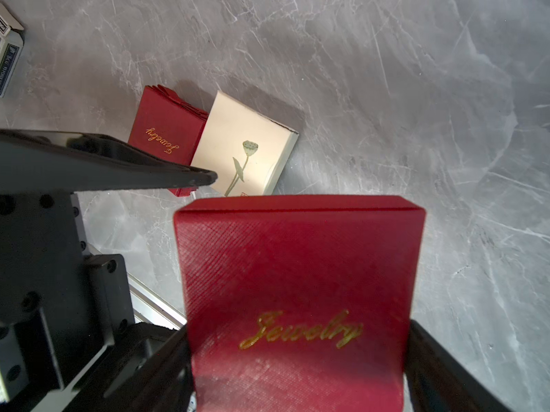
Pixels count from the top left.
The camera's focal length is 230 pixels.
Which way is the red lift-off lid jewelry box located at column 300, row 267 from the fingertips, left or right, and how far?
0.1 centimeters to the left
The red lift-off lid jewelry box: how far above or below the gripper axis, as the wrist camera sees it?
3.6 centimeters up
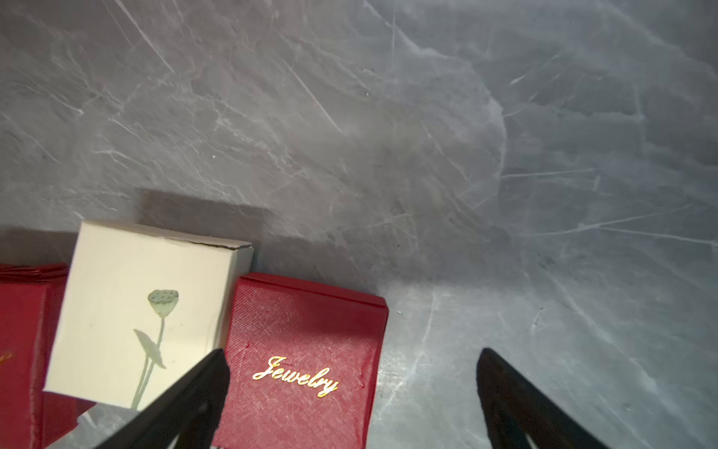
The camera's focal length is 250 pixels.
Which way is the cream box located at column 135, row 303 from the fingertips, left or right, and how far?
11.7 centimeters to the left
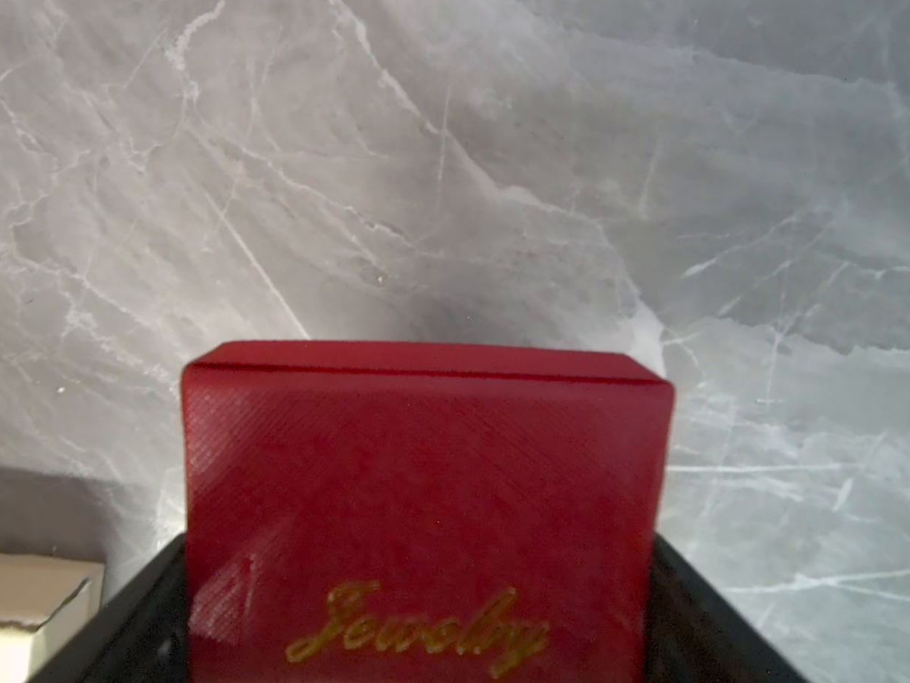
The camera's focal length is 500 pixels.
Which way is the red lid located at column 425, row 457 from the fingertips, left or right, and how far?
0.1 centimeters to the right
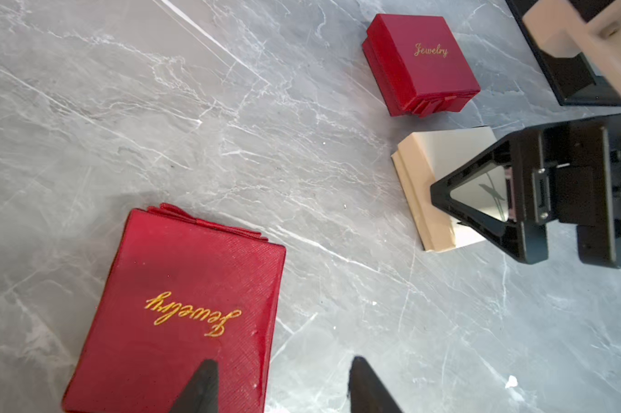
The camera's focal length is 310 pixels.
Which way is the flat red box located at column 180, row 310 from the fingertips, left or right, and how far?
5.2 centimeters to the left
